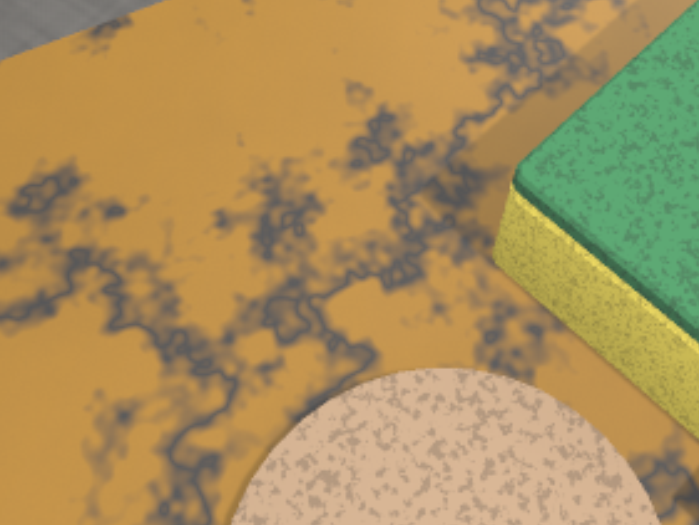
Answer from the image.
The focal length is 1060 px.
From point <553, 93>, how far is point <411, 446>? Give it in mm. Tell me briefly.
Around 100 millimetres.

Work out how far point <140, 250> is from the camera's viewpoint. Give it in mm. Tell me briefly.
244 millimetres from the camera.

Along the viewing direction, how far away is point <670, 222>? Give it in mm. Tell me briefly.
I'd estimate 202 millimetres.

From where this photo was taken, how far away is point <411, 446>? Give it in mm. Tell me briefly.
That's 220 millimetres.

